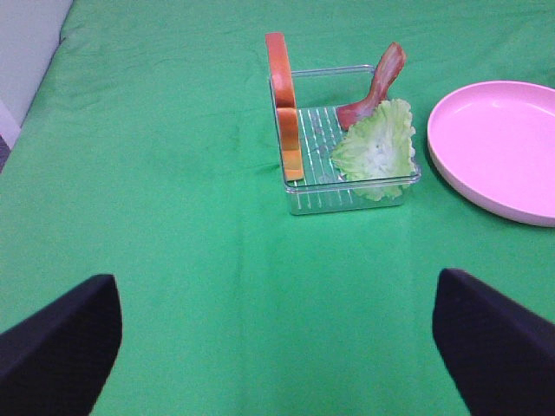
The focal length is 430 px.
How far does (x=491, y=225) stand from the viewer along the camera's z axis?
428mm

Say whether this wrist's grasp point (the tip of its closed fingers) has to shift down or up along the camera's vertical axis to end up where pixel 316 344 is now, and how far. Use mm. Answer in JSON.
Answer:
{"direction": "down", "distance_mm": 96}

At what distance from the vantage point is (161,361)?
348mm

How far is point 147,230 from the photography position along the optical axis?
1.419 feet

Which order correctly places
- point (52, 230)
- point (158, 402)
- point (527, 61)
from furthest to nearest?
1. point (527, 61)
2. point (52, 230)
3. point (158, 402)

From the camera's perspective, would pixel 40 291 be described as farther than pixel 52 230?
No

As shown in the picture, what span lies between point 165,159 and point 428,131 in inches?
11.78

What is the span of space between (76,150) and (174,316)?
0.842 ft

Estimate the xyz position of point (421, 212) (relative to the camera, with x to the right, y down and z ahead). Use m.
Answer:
(0.149, 0.024, 0.440)

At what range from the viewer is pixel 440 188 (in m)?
0.460

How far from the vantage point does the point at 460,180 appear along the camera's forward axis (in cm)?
42.9

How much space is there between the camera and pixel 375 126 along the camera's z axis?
48.9 cm

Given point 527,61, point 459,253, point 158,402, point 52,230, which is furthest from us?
point 527,61

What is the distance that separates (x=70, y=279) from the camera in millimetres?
399

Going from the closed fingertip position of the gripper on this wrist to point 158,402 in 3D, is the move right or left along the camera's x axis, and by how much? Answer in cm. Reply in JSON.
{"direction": "left", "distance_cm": 8.9}

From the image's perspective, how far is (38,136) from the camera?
52.9 centimetres

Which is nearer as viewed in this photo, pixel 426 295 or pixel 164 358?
pixel 164 358

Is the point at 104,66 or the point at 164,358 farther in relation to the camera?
the point at 104,66

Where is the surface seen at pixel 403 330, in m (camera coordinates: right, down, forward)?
(0.107, 0.119, 0.361)

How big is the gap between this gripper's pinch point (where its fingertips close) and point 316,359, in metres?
0.252

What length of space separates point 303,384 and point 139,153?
315mm

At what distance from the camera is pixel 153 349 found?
355 millimetres

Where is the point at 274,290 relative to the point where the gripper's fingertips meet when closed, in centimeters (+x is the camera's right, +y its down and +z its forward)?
(-0.1, 6.0, 26.6)

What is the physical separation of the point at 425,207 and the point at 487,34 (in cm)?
37.0

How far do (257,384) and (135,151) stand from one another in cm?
30.2

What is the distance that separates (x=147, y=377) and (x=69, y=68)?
0.470m

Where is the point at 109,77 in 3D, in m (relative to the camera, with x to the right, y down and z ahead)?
(-0.233, -0.157, 0.605)
